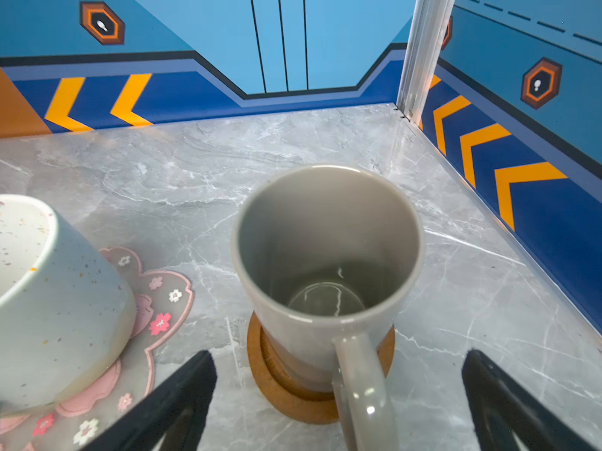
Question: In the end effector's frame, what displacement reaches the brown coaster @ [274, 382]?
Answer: left by 4.0 centimeters, down by 7.7 centimeters and forward by 4.2 centimeters

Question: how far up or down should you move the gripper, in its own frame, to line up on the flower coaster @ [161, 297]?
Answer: down by 6.1 centimeters

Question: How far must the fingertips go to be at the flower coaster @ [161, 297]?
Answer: 18.5 centimeters

